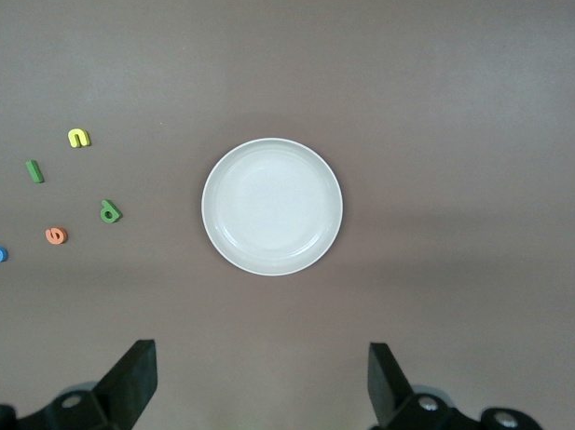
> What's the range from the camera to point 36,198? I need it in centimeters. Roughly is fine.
Around 53 cm
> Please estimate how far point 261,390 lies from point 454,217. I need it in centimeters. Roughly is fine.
Around 42 cm
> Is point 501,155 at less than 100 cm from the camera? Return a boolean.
True
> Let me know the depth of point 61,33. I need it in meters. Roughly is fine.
Around 0.48 m
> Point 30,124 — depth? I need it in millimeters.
Around 505 mm
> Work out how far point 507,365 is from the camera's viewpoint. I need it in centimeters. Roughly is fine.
Around 59 cm
